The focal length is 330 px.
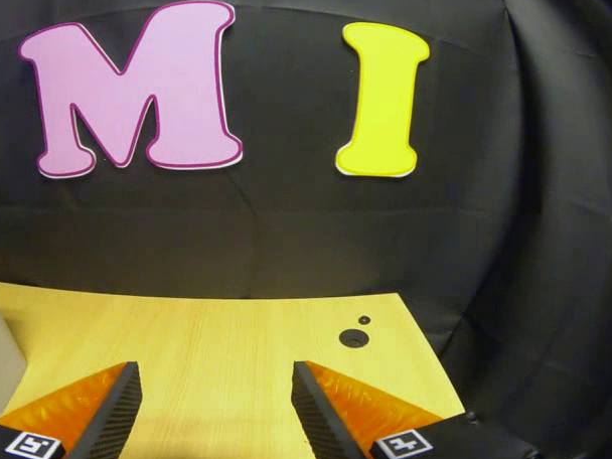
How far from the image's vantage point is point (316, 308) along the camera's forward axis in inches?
26.53

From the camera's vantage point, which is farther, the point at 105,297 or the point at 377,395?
the point at 105,297

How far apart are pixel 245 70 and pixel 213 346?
0.527 meters

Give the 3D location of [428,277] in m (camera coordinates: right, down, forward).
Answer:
(0.302, 0.124, 0.734)

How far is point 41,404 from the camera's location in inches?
2.82

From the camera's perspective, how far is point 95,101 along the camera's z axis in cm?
38.6

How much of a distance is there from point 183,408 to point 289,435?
162 millimetres

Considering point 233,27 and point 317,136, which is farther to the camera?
point 317,136

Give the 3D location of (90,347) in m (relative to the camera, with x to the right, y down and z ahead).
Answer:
(-0.376, 0.253, 0.451)

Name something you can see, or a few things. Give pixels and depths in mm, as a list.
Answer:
- bare worktop (202,344): 522 mm

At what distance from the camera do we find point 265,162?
0.514m

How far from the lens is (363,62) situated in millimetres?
463

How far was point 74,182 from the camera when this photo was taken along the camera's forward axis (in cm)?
44.7

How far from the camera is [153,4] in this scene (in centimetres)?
34.0

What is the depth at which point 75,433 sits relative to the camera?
0.064 meters

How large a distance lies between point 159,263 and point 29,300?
1.195ft

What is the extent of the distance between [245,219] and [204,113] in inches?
8.74

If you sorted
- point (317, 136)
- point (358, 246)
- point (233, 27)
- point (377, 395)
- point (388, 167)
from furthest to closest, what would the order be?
point (358, 246) > point (388, 167) > point (317, 136) > point (233, 27) > point (377, 395)
